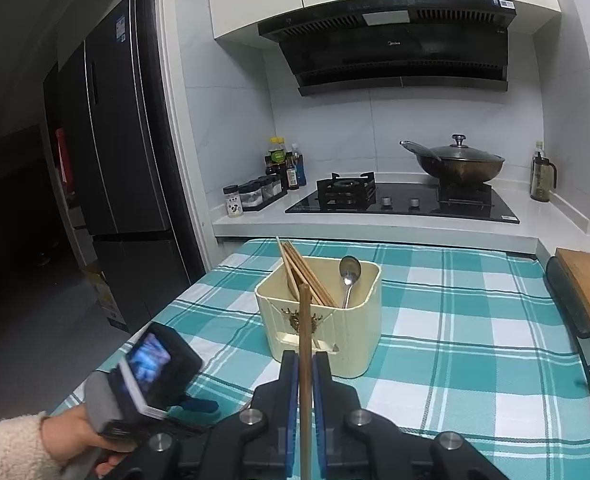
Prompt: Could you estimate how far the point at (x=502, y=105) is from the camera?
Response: 89.8 cm

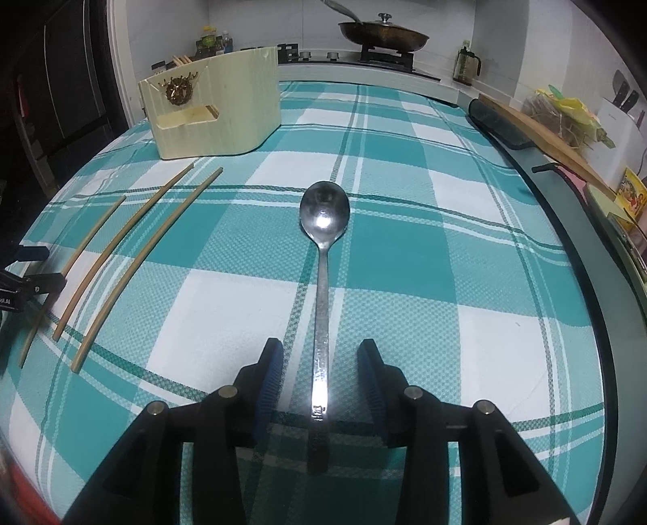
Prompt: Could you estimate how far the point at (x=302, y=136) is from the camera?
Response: 27.7 cm

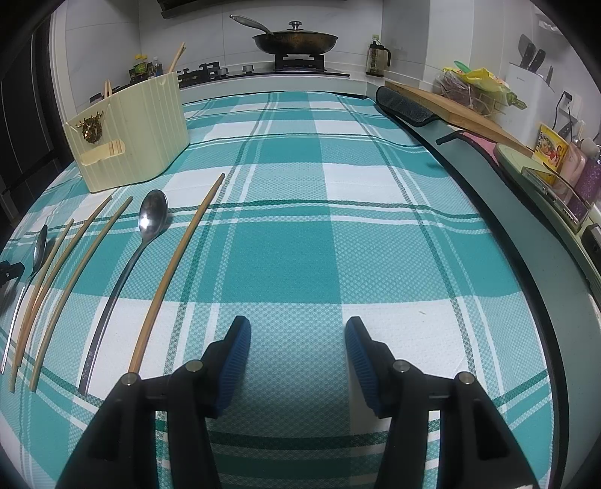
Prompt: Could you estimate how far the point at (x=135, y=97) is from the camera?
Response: 15.4 cm

